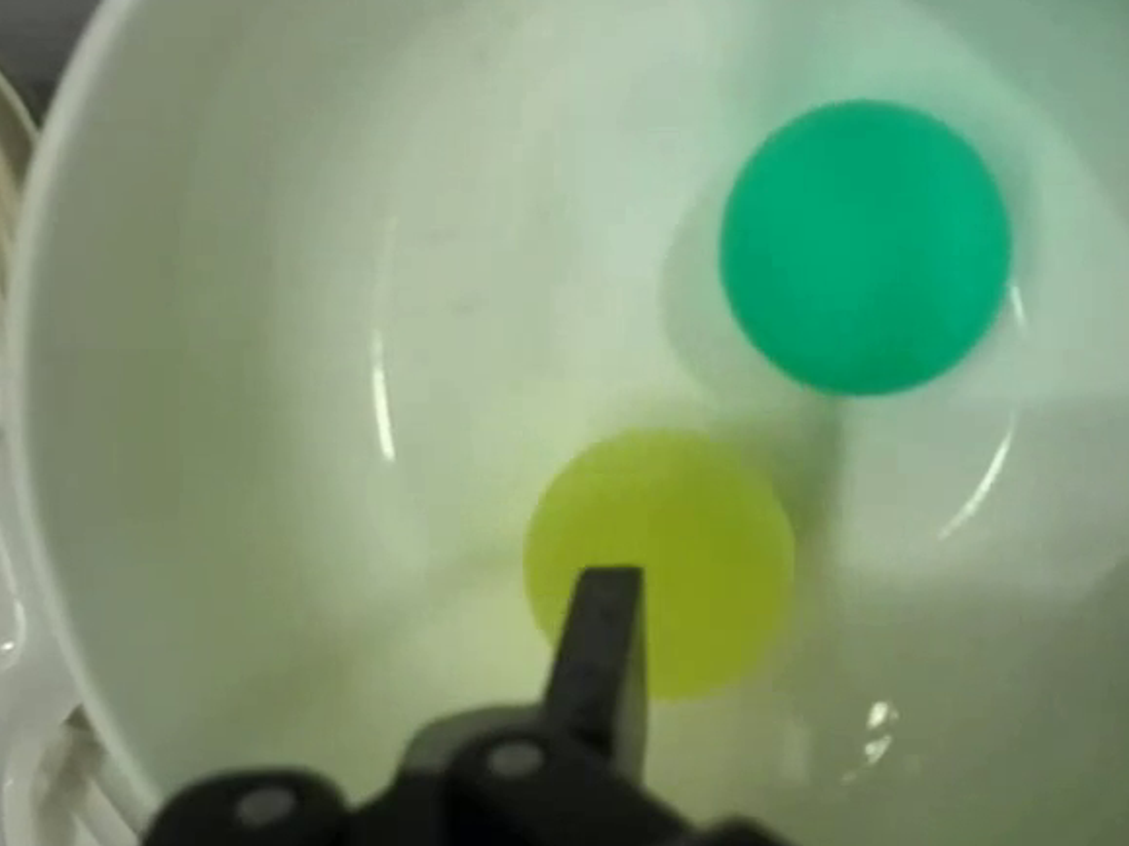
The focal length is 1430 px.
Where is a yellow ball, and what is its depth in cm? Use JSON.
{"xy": [712, 574], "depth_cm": 21.6}
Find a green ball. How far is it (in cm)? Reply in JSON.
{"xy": [864, 250], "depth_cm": 20.4}
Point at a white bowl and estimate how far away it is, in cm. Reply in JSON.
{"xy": [371, 215], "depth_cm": 21.0}
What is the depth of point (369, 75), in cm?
19.6
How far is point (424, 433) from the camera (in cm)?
22.5
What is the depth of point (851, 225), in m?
0.203
